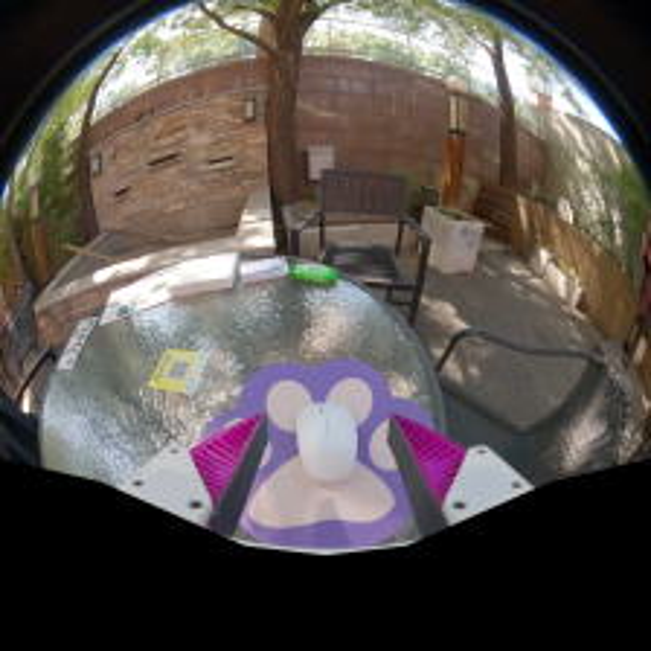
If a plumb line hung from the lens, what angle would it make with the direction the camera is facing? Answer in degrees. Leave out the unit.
49
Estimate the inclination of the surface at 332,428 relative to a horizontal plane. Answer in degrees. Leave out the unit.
16
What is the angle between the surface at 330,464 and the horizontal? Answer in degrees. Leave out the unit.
47
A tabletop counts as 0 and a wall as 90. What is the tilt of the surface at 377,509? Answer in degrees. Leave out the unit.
0
